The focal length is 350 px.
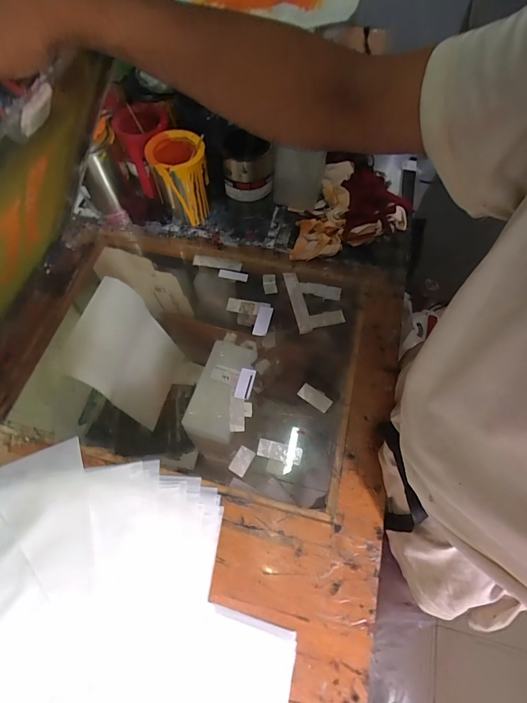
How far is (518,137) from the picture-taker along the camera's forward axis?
0.849 ft

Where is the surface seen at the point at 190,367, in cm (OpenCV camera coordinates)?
(-25.6, 5.5, 123.1)

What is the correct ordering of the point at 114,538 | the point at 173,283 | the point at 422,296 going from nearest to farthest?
the point at 114,538 → the point at 173,283 → the point at 422,296

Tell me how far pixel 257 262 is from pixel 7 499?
1.870 feet

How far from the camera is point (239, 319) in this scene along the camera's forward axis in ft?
2.208

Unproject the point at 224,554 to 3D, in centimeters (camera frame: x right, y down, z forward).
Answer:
(-5.5, 28.4, 49.0)

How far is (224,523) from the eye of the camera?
19.95 inches

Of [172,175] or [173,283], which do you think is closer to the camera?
[172,175]

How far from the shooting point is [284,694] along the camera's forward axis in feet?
1.393

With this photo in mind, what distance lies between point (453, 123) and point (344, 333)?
1.353ft

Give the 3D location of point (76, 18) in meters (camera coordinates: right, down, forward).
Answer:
(-0.138, -0.245, 0.258)

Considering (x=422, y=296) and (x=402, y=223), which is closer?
(x=402, y=223)

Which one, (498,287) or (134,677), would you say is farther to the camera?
(134,677)

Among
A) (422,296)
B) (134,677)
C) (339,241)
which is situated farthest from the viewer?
(422,296)

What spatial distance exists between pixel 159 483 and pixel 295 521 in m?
0.208

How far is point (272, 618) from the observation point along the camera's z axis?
0.460 m

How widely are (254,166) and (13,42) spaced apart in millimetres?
397

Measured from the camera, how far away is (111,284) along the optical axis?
2.265ft

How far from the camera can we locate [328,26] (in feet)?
2.195

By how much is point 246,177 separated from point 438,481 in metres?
0.606

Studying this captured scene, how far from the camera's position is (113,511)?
50.6 cm

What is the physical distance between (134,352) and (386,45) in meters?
0.876

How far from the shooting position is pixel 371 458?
21.49 inches
